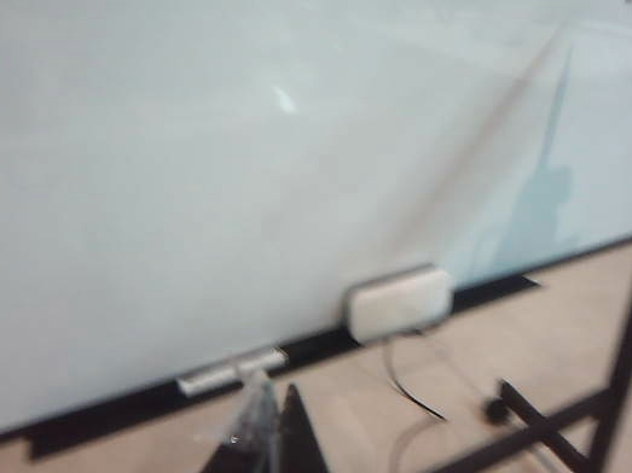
1. How close are the fingertips to the whiteboard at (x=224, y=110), distance-wise in millimeters? Reply in plain English.
It measures 386 millimeters.
